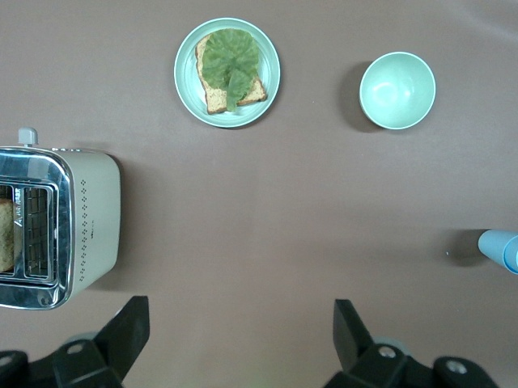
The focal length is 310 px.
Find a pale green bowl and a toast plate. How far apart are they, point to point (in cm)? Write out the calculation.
Pale green bowl: pixel (398, 81), depth ≈ 58.8 cm
Toast plate: pixel (189, 88), depth ≈ 59.9 cm
Offset in the image plane ≈ 39.6 cm
Depth offset = 59.9 − 58.8 = 1.1 cm
Straight-line distance = √(offset in the image plane² + depth offset²) = √(39.6² + 1.1²) = 39.6 cm
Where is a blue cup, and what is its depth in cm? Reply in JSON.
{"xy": [497, 244], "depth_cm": 58.1}
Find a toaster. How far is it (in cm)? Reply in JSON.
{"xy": [60, 193], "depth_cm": 45.8}
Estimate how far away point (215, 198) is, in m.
0.638
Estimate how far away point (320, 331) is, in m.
0.671
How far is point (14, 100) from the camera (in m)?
0.617
